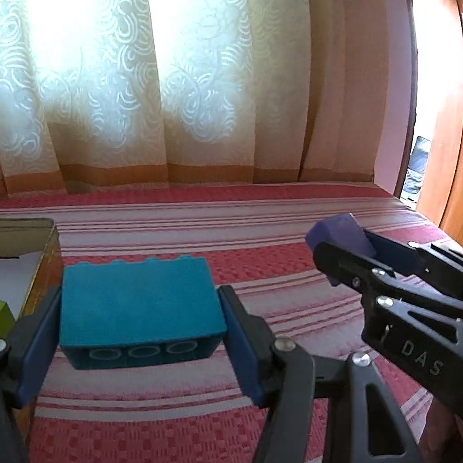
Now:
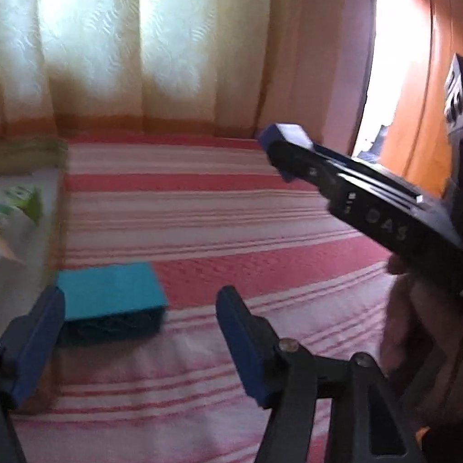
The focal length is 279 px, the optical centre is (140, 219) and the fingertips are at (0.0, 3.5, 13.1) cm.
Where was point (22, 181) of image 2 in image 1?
[6, 271]
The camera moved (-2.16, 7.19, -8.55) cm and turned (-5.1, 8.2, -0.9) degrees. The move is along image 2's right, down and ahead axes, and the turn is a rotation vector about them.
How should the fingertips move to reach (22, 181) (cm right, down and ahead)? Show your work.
In image 1: (6, 271)
Lens distortion: large, but it has little effect on this depth
Corrected for the turn = (6, 271) rotated by (5.1, -8.2, 0.9) degrees = (-46, 246)
Disparity in x = -46 - 22 = -68 px
Pixels from centre = -46 - 140 = -186 px
Depth = (focal length * move right - pixels from centre * move ahead) / disparity = (279 * (-2.16) - (-186) * (-8.55)) / (-68) = (-602.64 - 1590.3) / (-68) = -2192.94 / (-68) = 32.2 cm
Right of the camera ~ -14.5 cm
Down from the camera ~ -4.7 cm
Offset = (right, down, depth) - fingertips = (-14.5, -4.7, 32.2) - (0.0, 3.5, 13.1) = (-14.5, -8.2, 19.1) cm
Would the fingertips close on that exact spot? no
